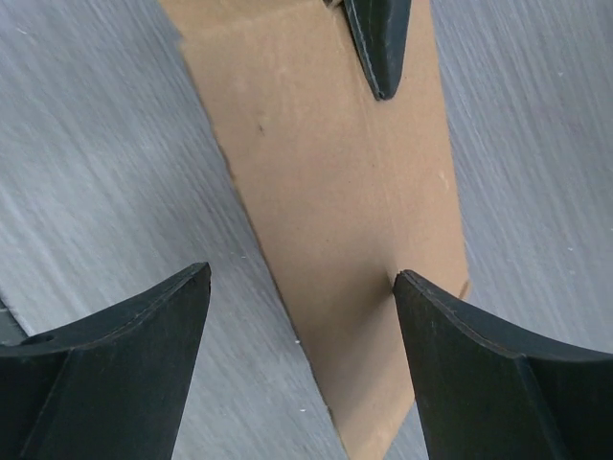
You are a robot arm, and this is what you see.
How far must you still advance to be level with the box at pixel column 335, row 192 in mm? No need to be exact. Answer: Roughly 9 millimeters.
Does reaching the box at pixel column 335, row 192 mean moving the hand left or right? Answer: Right.
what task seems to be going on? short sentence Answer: It looks like grippers are handling a piece of brown cardboard, perhaps folding or moving it.
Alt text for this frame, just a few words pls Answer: Black grippers around brown cardboard on grey surface
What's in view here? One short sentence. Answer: A tan cardboard-like piece on a grey streaked surface, with black gripper fingers at the bottom and another black tip at the top.
